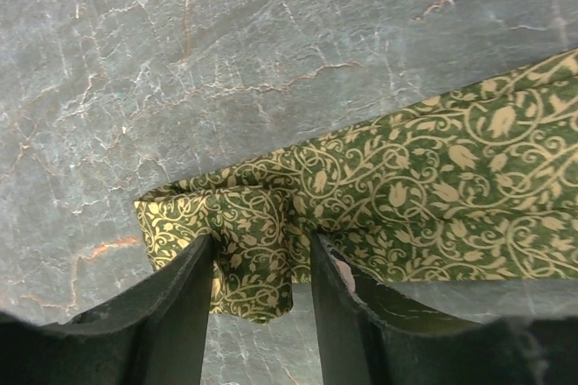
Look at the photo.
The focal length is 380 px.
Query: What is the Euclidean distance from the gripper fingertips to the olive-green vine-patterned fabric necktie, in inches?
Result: 3.0 inches
